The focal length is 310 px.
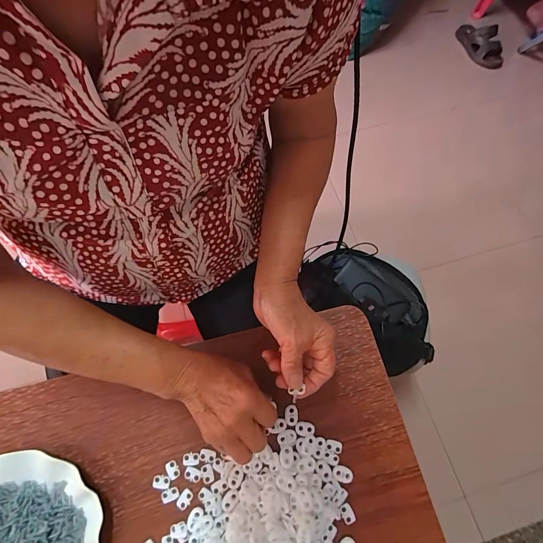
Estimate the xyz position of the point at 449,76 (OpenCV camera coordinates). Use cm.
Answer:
(99.0, -108.6, 170.3)

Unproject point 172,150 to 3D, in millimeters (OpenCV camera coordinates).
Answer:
(-74, -90, 227)

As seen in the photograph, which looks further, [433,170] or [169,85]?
[433,170]

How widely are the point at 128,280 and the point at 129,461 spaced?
0.21 m

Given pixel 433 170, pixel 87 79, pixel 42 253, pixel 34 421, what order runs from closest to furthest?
pixel 87 79 < pixel 42 253 < pixel 34 421 < pixel 433 170

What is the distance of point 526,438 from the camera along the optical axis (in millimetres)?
1425

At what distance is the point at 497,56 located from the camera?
130.1 cm

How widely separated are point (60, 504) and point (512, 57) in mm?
2124

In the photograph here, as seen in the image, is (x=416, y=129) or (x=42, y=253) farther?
(x=416, y=129)

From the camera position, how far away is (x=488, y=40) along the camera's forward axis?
1.33 m

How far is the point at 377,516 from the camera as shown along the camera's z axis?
335mm

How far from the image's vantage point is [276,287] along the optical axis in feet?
1.00

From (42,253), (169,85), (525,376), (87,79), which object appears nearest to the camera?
(87,79)

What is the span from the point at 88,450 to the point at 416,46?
2329 millimetres

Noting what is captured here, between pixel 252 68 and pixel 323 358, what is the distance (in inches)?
10.27

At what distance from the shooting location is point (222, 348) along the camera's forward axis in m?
0.38

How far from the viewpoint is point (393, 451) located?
35.6 cm

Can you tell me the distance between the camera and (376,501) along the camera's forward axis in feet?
1.11

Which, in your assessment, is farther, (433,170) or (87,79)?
(433,170)

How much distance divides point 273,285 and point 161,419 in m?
0.22

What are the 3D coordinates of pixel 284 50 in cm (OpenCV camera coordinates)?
(0.9, -14.6, 20.2)

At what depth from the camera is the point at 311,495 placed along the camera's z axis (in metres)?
0.33

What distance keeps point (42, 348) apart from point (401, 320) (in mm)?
603
